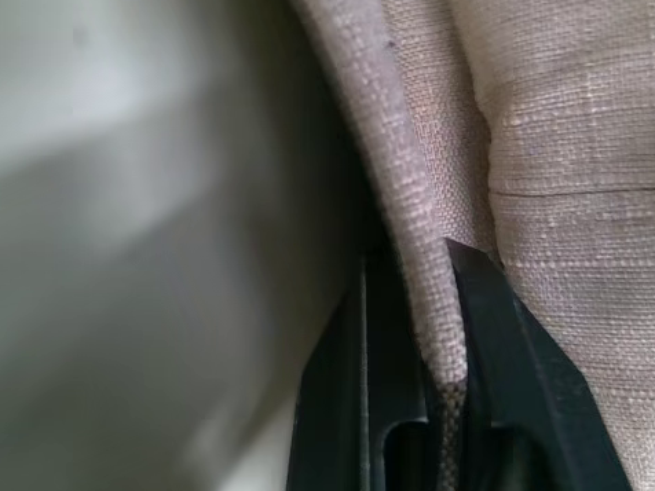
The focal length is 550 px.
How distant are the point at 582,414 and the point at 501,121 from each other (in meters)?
0.043

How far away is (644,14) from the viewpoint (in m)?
0.072

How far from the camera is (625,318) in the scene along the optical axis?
8.3 cm

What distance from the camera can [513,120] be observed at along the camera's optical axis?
80 millimetres

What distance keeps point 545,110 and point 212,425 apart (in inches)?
2.84

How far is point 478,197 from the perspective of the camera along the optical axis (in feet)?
0.295

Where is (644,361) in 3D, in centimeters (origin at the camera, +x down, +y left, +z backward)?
(1.8, -5.0, -8.5)

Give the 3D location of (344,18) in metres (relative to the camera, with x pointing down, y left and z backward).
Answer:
(-0.026, -0.002, -0.061)

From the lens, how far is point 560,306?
8.5cm

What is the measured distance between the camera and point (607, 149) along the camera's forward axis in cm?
7.6

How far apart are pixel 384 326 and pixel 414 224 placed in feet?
0.042

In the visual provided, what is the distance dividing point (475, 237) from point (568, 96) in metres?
0.026

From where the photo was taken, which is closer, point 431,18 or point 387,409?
point 387,409

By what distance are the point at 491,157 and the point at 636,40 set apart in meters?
0.025

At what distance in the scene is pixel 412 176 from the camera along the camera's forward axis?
65 millimetres

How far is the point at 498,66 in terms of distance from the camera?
8.0cm

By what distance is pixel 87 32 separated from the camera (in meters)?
0.076

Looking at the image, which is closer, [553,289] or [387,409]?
[387,409]

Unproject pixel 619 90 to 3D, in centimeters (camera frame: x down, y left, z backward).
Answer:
(-2.2, -4.1, -7.4)
